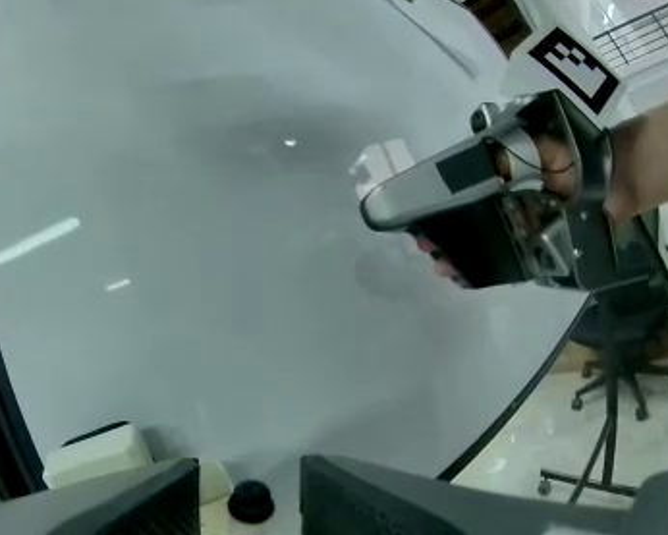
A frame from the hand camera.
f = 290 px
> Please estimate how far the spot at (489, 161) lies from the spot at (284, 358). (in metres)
0.184 m
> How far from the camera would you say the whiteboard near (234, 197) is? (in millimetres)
222 mm
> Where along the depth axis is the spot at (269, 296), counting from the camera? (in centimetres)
21.8 cm
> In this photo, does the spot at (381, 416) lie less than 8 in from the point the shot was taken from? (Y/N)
N
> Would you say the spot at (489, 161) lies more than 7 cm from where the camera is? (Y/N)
Y
